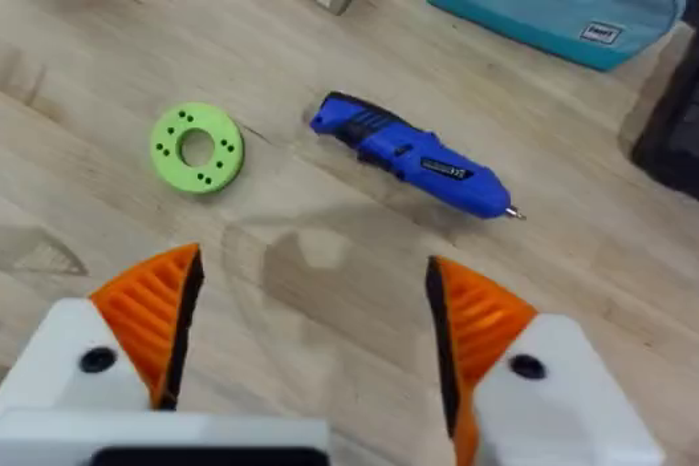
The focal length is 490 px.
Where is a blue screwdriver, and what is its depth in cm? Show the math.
Position in the image: (401, 148)
Edges: (319, 108), (513, 205)
Apparent size = sqrt((513 - 319)^2 + (205 - 108)^2) = 217 px
True size: about 20.4 cm
Distance from the camera = focal length * true size / apparent size = 490 * 20.4 / 217 = 46.1 cm
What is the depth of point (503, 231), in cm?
49.7
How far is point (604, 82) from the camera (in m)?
0.49
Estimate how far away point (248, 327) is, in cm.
49.6
